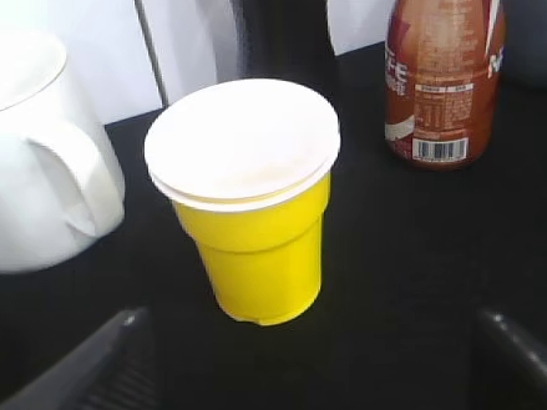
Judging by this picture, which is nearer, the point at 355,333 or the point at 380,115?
the point at 355,333

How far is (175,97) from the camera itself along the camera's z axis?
385 millimetres

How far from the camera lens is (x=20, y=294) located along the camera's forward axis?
27.8 centimetres

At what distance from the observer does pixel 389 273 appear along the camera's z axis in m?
0.263

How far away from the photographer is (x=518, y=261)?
26.0cm

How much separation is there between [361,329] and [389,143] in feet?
0.387

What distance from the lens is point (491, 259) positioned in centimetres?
26.2

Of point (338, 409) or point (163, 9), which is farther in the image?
point (163, 9)

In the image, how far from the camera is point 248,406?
0.224 m

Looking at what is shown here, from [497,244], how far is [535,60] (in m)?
0.138

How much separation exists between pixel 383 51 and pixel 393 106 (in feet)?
0.381

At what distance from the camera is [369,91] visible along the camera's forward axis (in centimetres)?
37.2

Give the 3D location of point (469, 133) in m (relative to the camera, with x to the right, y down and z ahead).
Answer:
(0.096, -0.035, 0.298)

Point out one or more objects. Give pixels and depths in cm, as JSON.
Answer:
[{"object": "white mug", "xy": [1, 156], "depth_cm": 25.3}]

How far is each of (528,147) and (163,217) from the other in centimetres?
19.1

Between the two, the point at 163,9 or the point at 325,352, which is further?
the point at 163,9

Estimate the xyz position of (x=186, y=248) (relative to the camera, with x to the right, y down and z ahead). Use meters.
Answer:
(-0.041, 0.020, 0.287)

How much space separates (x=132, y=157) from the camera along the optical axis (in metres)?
0.346
